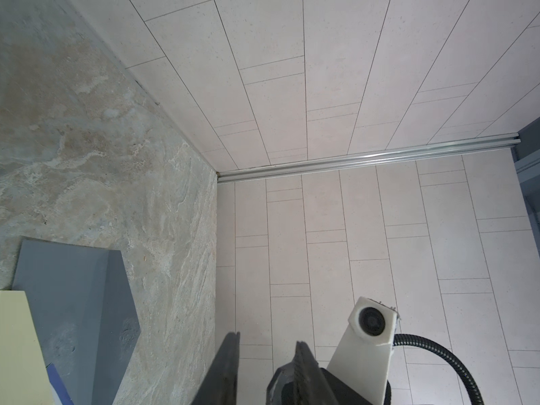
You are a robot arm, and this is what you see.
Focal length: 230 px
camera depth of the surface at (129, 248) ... 37.7 centimeters
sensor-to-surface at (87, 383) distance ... 27.6 centimeters
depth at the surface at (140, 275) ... 39.6 centimeters
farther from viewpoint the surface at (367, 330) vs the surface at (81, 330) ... the surface at (81, 330)
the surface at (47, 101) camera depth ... 27.6 centimeters
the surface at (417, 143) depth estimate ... 75.0 centimeters
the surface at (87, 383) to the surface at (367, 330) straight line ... 35.7 centimeters
